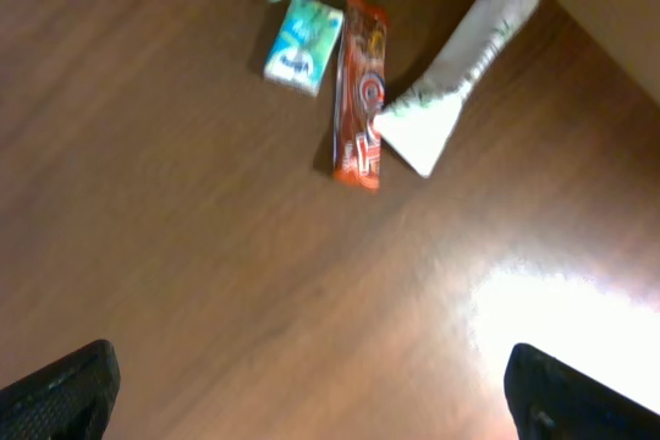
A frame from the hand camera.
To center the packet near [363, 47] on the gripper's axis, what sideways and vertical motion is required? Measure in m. right by 0.049 and up by 0.064
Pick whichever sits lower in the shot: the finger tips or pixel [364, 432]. pixel [364, 432]
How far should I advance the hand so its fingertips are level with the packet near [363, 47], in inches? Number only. 13.1
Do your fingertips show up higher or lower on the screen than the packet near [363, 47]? lower
